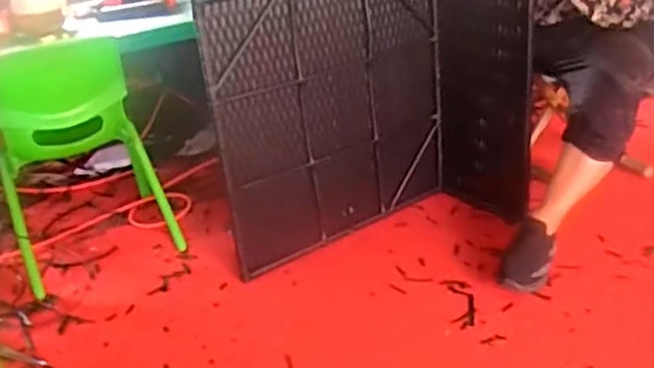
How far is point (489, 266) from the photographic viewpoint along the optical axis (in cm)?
151.2

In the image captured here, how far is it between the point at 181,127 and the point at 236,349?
112.9cm

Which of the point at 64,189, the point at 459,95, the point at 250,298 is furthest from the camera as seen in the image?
the point at 64,189

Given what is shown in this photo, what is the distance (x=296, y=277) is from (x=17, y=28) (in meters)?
0.97

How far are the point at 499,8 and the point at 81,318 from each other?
1.11 metres

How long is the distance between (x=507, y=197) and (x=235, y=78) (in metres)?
0.72

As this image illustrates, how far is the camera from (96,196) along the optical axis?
6.864 ft

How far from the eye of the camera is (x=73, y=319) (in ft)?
4.86

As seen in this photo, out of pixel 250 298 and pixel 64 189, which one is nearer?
pixel 250 298

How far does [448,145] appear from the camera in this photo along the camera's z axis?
69.52 inches

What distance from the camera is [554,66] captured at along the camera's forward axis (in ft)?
5.23

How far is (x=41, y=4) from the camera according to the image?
174.3 cm

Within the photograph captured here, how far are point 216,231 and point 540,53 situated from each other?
35.52 inches

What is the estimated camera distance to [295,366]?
1.28m

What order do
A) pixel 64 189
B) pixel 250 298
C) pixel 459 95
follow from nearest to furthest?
pixel 250 298
pixel 459 95
pixel 64 189

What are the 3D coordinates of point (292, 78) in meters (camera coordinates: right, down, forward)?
(-0.073, -0.224, 1.484)

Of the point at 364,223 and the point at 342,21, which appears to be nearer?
the point at 342,21

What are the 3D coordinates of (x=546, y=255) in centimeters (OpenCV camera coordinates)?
(45.2, 14.7, 142.4)

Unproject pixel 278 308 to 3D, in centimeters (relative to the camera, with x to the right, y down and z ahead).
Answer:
(-10.0, 25.9, 145.1)

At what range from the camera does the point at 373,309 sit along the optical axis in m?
1.41

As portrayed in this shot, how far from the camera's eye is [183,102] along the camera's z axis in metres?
2.35

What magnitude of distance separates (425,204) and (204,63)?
73.2 cm

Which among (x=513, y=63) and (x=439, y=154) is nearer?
(x=513, y=63)
